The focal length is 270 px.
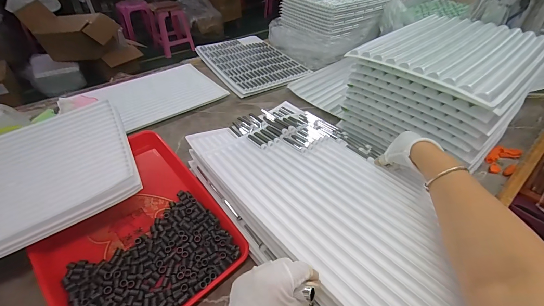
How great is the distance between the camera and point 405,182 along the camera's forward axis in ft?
1.643

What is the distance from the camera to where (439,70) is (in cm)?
50.9

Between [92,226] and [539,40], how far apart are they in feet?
3.533

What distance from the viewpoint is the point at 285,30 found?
126.1 centimetres

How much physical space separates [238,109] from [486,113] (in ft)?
2.263

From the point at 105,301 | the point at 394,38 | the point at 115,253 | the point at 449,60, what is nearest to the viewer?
the point at 105,301

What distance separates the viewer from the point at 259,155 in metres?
0.564

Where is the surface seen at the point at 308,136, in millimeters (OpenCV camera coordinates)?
(79, -37, 594)

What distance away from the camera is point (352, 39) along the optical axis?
1126 millimetres

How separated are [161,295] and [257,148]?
323 mm

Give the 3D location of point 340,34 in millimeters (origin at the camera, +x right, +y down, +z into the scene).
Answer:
(283, -491, 1120)

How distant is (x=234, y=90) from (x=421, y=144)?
73.3cm

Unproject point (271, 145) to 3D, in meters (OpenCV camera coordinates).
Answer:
(-0.001, -0.016, 0.584)

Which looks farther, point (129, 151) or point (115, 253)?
point (129, 151)

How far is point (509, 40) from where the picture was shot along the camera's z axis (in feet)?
2.061

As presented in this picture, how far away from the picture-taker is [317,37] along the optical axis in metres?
1.146

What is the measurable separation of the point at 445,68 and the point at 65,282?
2.568 feet

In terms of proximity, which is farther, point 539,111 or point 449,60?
point 539,111

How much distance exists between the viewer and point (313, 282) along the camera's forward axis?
0.337 meters

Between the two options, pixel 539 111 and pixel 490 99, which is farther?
pixel 539 111

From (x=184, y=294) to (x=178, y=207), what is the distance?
175 millimetres

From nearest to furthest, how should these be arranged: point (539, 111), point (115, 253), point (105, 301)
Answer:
point (105, 301) → point (115, 253) → point (539, 111)

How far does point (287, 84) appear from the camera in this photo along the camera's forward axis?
3.456 feet
